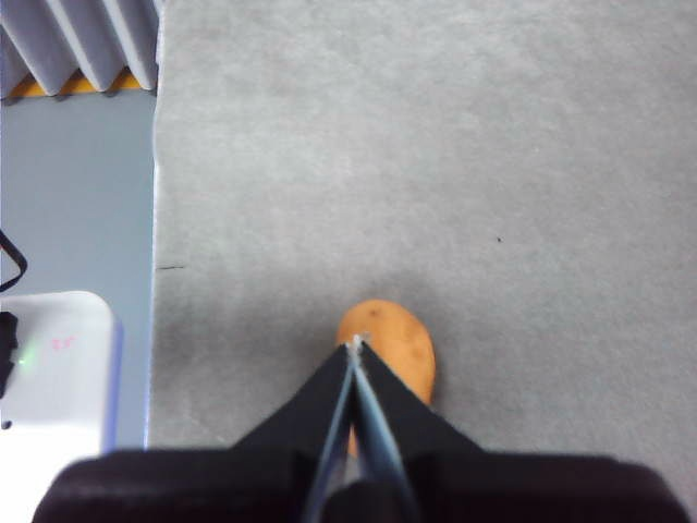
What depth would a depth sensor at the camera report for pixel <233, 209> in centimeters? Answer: 37.7 centimeters
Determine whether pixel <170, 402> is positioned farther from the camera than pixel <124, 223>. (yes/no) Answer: no
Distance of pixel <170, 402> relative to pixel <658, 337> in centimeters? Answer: 32.8 centimeters
